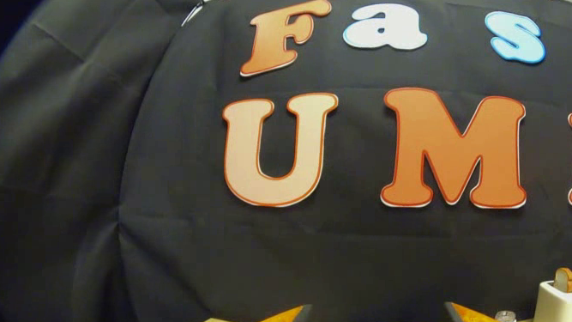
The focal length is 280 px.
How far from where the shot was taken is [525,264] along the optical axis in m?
0.409

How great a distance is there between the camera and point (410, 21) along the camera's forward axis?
679mm

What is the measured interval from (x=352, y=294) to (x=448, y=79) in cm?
68.6

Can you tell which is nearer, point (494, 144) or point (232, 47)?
point (494, 144)

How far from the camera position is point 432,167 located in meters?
0.562

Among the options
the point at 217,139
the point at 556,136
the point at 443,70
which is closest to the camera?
the point at 556,136

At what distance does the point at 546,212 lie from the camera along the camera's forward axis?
40.9 cm

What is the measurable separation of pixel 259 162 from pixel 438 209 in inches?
18.15

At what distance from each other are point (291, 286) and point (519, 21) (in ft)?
3.972

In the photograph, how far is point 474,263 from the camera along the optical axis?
47.4cm

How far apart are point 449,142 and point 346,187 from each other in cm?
27.7

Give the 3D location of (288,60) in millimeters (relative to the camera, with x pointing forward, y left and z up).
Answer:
(751, 11, 326)

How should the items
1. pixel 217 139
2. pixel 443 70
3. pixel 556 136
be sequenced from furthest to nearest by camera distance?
pixel 217 139 > pixel 443 70 > pixel 556 136

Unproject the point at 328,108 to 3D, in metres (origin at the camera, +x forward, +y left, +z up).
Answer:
(0.677, -0.100, 0.150)

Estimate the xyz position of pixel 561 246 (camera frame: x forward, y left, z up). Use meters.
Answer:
(0.369, -0.632, -0.218)

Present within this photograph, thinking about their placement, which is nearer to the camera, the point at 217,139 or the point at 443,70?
the point at 443,70

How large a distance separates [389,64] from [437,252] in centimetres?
56.4

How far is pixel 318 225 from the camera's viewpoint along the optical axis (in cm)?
63.6

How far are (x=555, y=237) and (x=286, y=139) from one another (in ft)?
2.418

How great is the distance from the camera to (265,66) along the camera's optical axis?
2.530 feet

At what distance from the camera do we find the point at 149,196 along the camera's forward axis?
732 millimetres

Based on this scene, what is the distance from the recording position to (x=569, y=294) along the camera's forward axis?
248 millimetres
